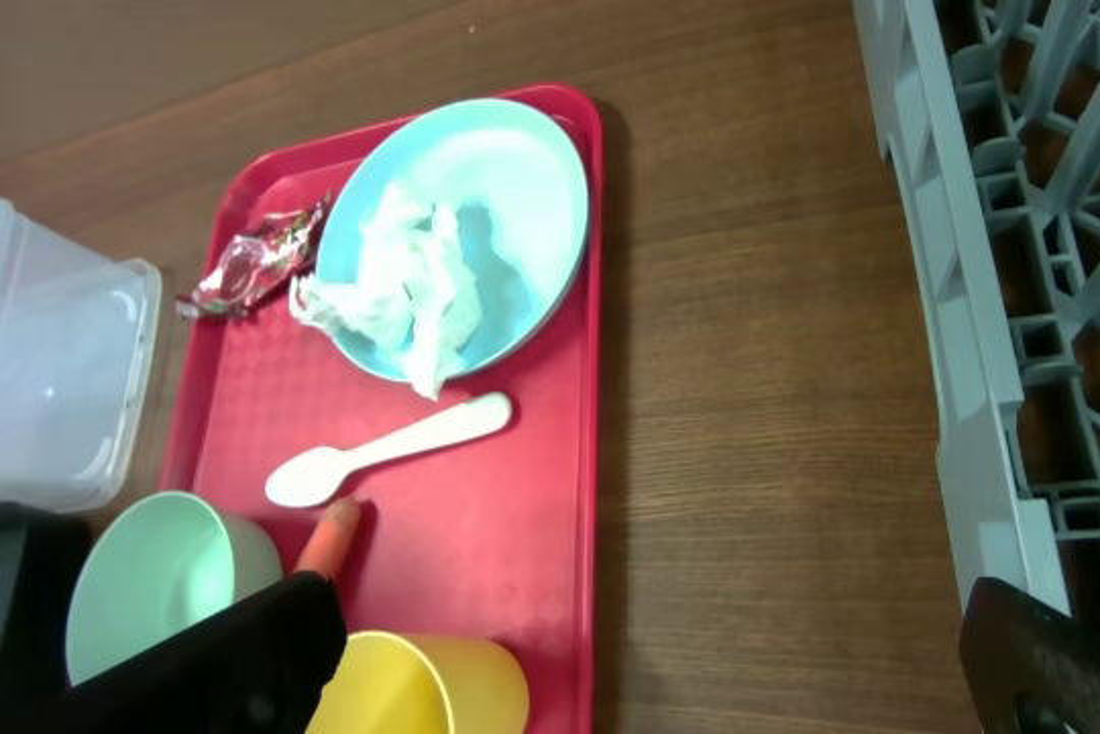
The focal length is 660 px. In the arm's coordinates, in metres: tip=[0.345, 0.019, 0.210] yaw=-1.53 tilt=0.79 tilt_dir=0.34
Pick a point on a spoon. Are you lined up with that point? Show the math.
Spoon: at (306, 480)
Going straight down, the gripper lands at: (787, 594)
Offset right in the image ~ -0.270 m
Offset up in the image ~ 0.059 m
Image right, in the arm's axes = (cos(yaw), sin(yaw)) = (cos(-1.53), sin(-1.53)) = (0.041, -0.999)
Image up, in the arm's axes = (-sin(yaw), cos(yaw)) = (0.999, 0.041)
Move = offset right * image right + offset up * image up = -0.270 * (0.041, -0.999) + 0.059 * (0.999, 0.041) = (0.048, 0.272) m
Goal = tip + move = (0.345, 0.019) + (0.048, 0.272) = (0.393, 0.291) m
Distance to move = sqrt(0.048**2 + 0.272**2) = 0.276 m
Lined up (within 0.02 m)? 0.276 >= 0.02, so no
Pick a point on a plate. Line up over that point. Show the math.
Plate: at (481, 155)
Going straight down, the gripper lands at: (787, 594)
Offset right in the image ~ -0.176 m
Offset up in the image ~ 0.262 m
Image right, in the arm's axes = (cos(yaw), sin(yaw)) = (cos(-1.53), sin(-1.53)) = (0.041, -0.999)
Image up, in the arm's axes = (-sin(yaw), cos(yaw)) = (0.999, 0.041)
Move = offset right * image right + offset up * image up = -0.176 * (0.041, -0.999) + 0.262 * (0.999, 0.041) = (0.255, 0.187) m
Goal = tip + move = (0.345, 0.019) + (0.255, 0.187) = (0.600, 0.206) m
Distance to move = sqrt(0.255**2 + 0.187**2) = 0.316 m
Lined up before the move (within 0.02 m)? 0.316 >= 0.02, so no
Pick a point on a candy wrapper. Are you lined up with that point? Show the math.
Candy wrapper: at (269, 253)
Going straight down, the gripper lands at: (787, 594)
Offset right in the image ~ -0.331 m
Offset up in the image ~ 0.214 m
Image right, in the arm's axes = (cos(yaw), sin(yaw)) = (cos(-1.53), sin(-1.53)) = (0.041, -0.999)
Image up, in the arm's axes = (-sin(yaw), cos(yaw)) = (0.999, 0.041)
Move = offset right * image right + offset up * image up = -0.331 * (0.041, -0.999) + 0.214 * (0.999, 0.041) = (0.200, 0.339) m
Goal = tip + move = (0.345, 0.019) + (0.200, 0.339) = (0.545, 0.358) m
Distance to move = sqrt(0.200**2 + 0.339**2) = 0.394 m
Lined up (within 0.02 m)? 0.394 >= 0.02, so no
